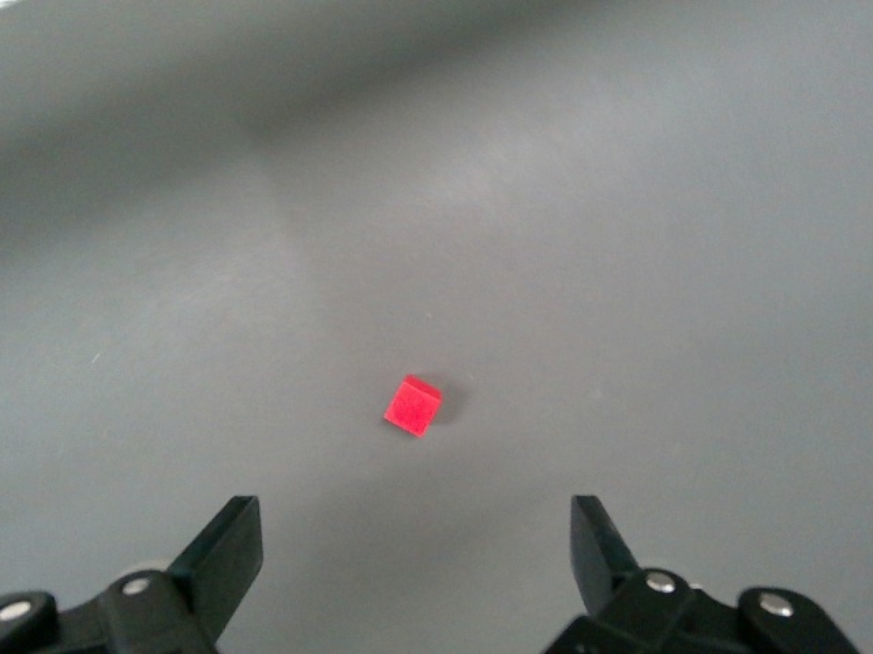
Grasp planning: width of the red cube at [412, 403]? Round it.
4 cm
